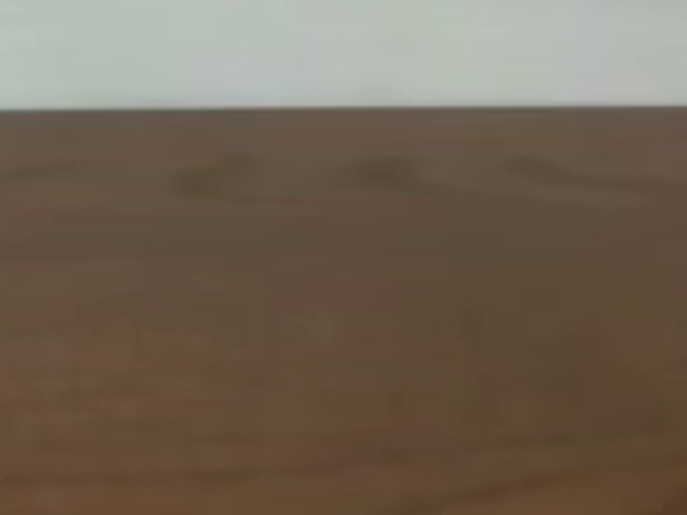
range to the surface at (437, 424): 39 centimeters.
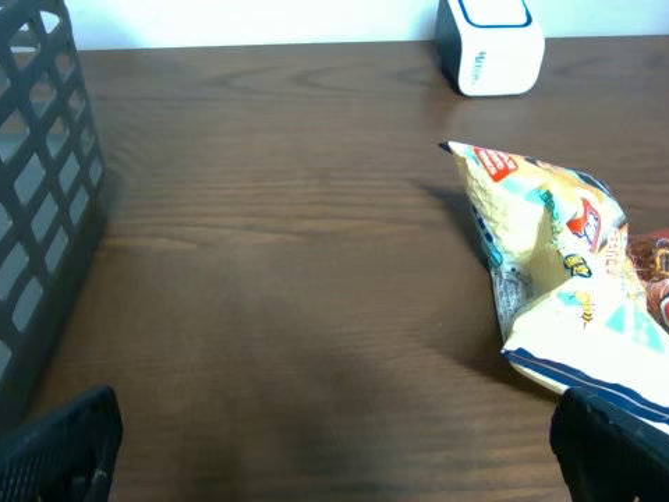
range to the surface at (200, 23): 53 centimeters.
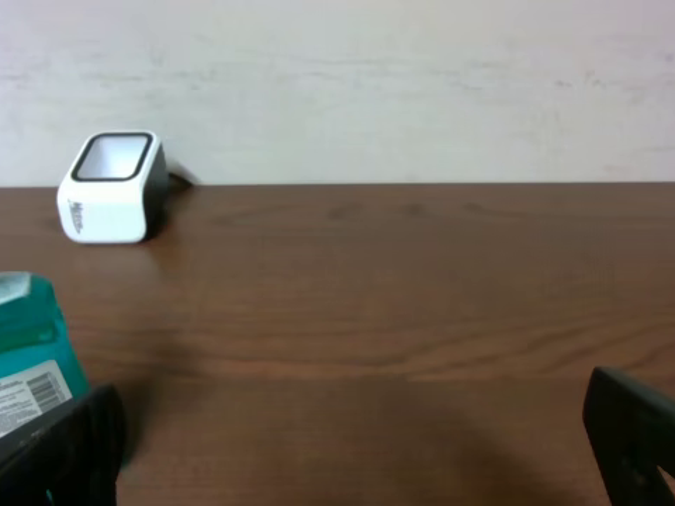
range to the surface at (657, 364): 32 centimeters.
